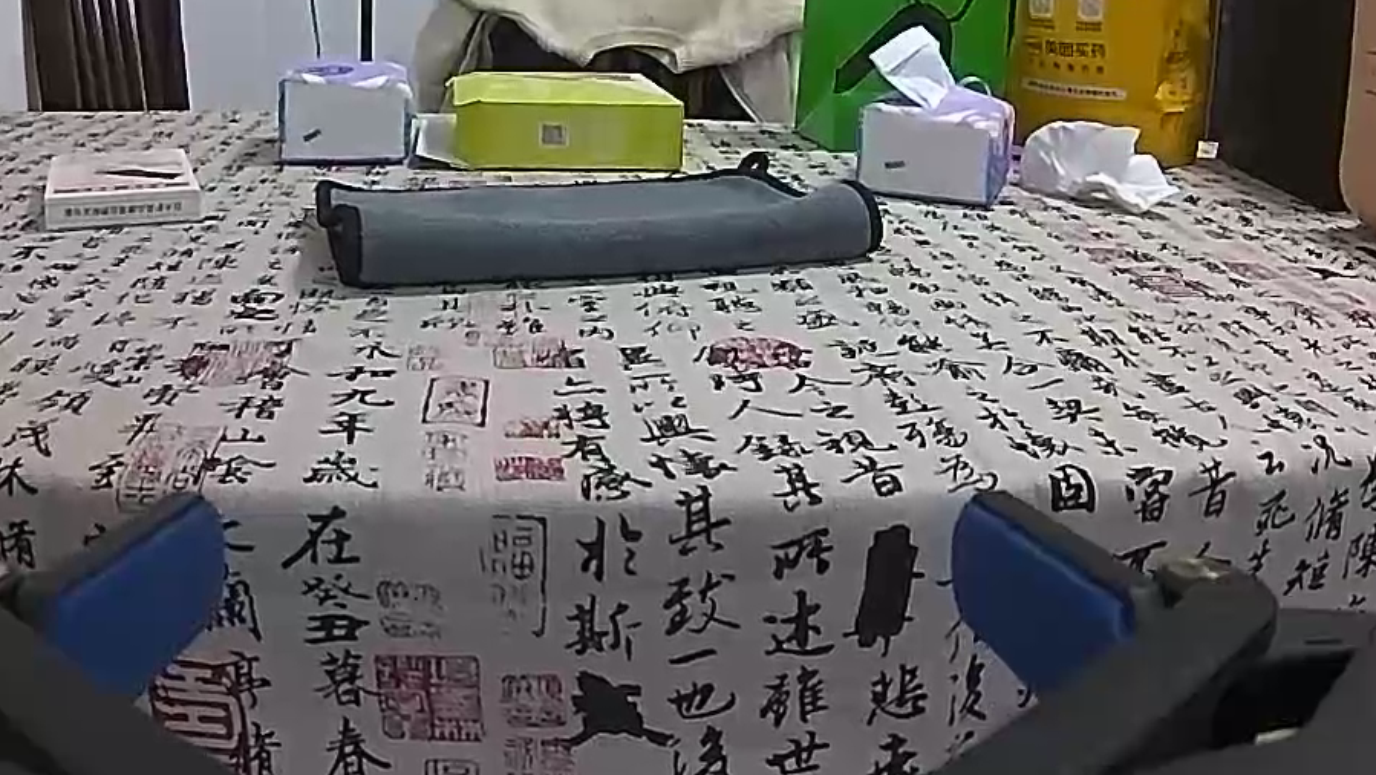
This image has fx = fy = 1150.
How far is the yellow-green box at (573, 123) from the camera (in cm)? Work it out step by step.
True size ~ 17.1 cm
Opposite edges: (454, 120), (684, 126)
Apparent size = sqrt((684 - 454)**2 + (126 - 120)**2) = 230 px
Depth = focal length * true size / apparent size = 1150 * 17.1 / 230 = 85.5 cm
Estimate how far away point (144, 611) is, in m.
0.113
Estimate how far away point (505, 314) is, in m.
0.515
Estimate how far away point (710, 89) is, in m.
1.838
